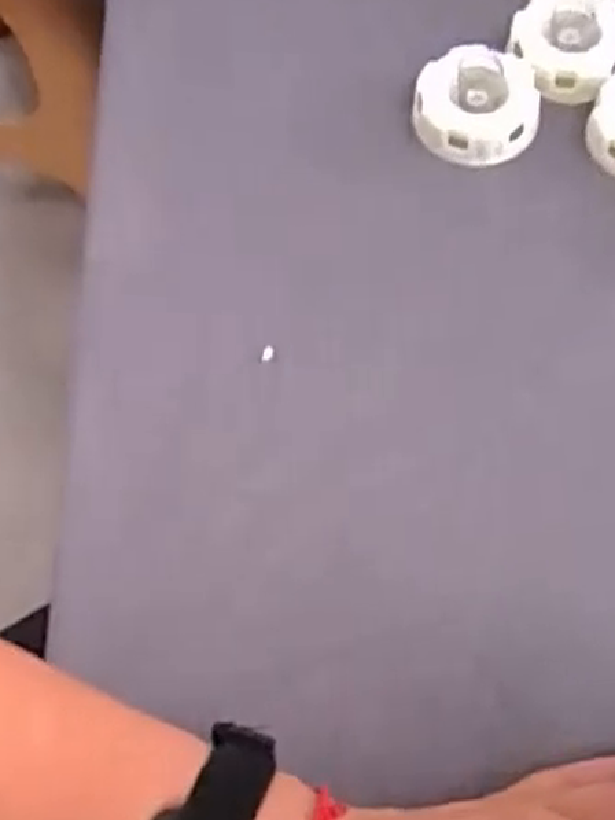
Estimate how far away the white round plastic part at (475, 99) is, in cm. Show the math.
Opposite edges: (410, 106), (540, 106)
Real size ≈ 6.5 cm
Size in pixels = 540 − 410 = 130 px
Focal length ≈ 1090 px
Distance from the camera = focal length × real size / size in pixels = 1090 × 6.5 / 130 = 54.5 cm
